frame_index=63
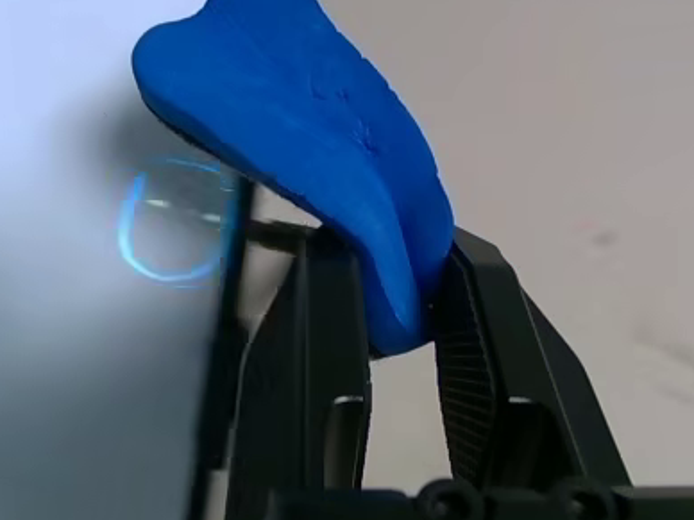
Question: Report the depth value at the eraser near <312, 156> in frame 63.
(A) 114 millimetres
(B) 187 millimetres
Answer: A

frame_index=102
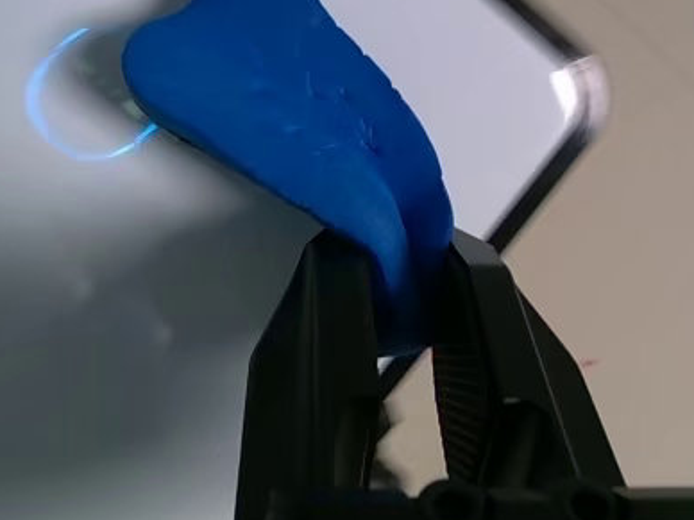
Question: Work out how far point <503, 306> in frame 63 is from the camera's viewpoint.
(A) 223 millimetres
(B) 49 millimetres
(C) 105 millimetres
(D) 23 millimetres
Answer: C

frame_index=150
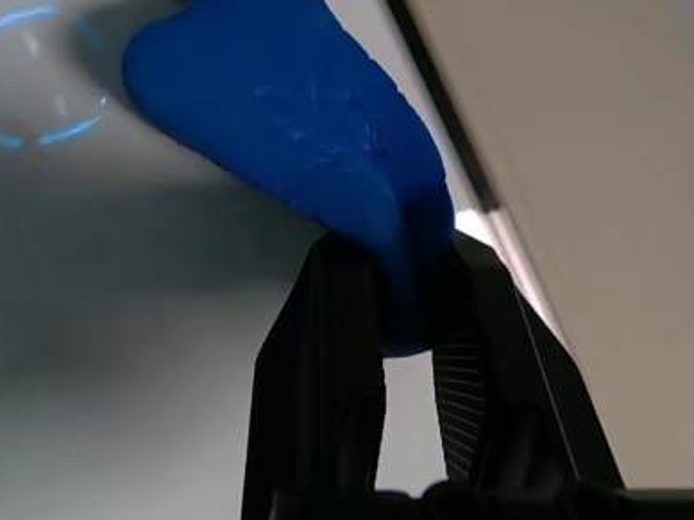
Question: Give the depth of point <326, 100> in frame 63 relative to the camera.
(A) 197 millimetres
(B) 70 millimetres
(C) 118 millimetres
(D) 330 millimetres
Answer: C

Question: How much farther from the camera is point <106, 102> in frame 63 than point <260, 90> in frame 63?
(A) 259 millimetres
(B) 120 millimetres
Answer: B

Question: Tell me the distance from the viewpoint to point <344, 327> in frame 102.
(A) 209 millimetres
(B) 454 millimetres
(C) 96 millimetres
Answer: C

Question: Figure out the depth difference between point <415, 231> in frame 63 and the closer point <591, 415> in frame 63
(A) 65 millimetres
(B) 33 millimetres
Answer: B

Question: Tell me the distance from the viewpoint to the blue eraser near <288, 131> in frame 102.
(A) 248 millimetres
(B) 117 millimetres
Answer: B

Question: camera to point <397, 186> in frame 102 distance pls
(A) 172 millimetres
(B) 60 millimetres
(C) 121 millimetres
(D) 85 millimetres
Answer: C

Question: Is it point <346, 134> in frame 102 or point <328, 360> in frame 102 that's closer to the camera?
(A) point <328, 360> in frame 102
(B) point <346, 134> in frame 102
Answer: A

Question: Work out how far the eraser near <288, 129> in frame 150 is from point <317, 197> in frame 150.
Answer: 12 millimetres.

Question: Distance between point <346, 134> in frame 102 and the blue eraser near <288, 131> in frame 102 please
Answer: 10 millimetres.

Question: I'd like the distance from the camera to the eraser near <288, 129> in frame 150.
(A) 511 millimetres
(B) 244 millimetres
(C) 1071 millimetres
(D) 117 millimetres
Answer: D

